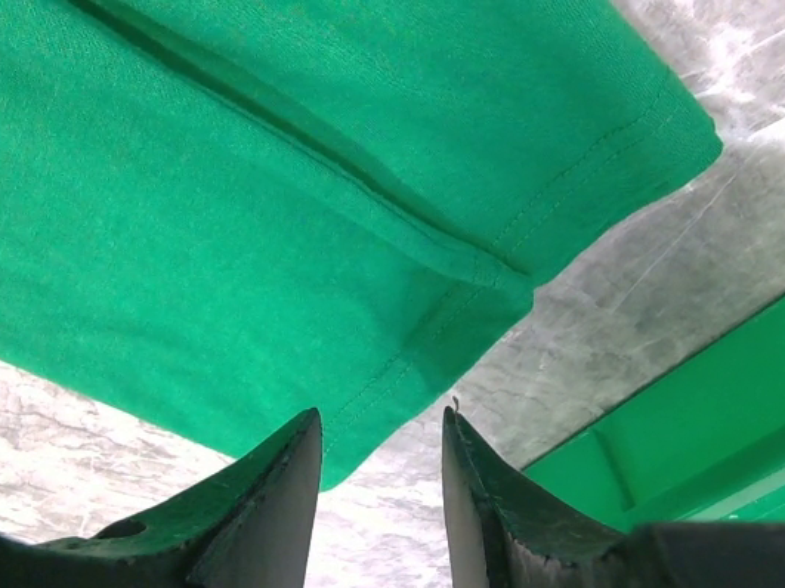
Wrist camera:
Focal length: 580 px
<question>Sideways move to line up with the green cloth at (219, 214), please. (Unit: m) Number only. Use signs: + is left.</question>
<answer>+0.046</answer>
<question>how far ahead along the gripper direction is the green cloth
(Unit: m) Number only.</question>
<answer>0.053</answer>
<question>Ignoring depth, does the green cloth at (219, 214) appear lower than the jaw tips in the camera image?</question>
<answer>no</answer>
